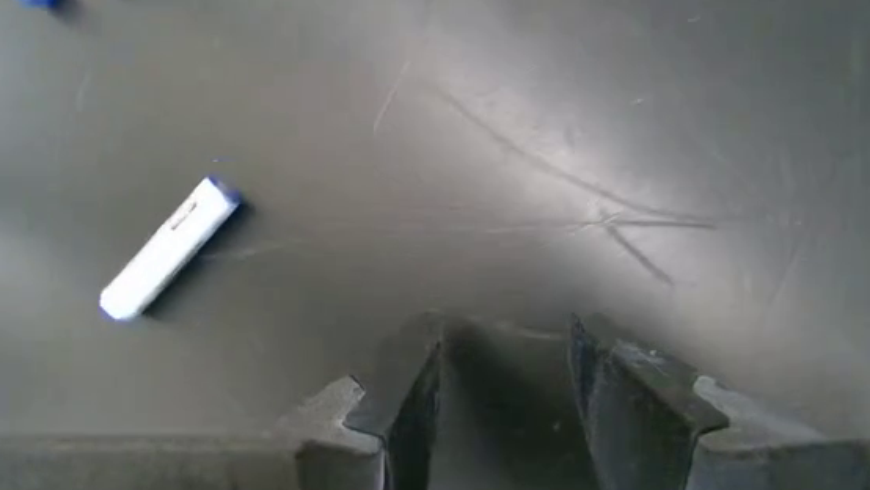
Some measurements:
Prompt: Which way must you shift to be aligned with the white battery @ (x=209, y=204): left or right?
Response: left

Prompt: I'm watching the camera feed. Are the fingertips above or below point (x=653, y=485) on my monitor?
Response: above

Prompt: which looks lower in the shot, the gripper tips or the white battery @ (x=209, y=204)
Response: the gripper tips

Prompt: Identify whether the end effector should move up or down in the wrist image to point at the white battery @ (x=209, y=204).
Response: up

